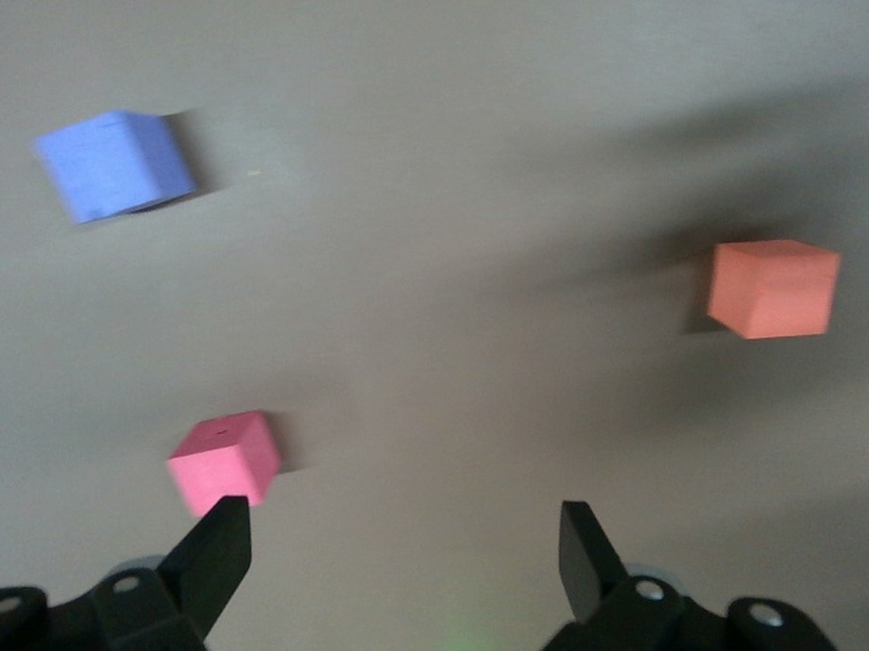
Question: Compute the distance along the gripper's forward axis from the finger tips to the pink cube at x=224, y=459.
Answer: 25.4 cm along the approach axis.

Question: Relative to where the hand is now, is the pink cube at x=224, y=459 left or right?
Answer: My answer: left.

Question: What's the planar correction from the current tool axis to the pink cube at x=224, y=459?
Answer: It's 16.3 cm left and 6.4 cm down in the gripper's frame.

